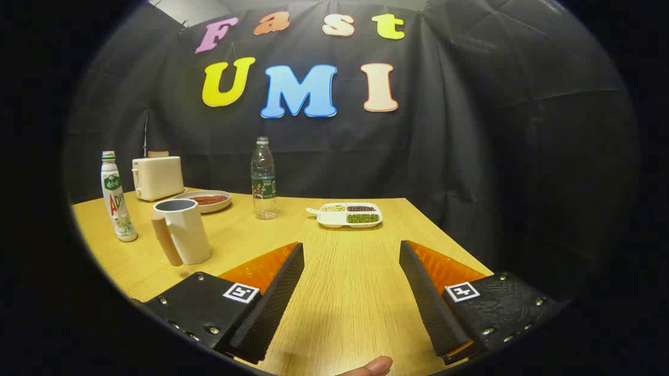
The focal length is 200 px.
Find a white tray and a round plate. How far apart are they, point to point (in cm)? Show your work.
White tray: at (332, 220), depth: about 41.5 cm
Round plate: at (207, 208), depth: about 40.8 cm
Difference in the image plane: about 34.9 cm
Depth difference = 41.5 - 40.8 = 0.7 cm
Straight-line distance = sqrt(difference in the image plane^2 + depth difference^2) = sqrt(34.9^2 + 0.7^2) = 34.9 cm
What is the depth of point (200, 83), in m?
0.729
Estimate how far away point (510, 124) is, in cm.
59.5
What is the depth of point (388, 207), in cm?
57.0
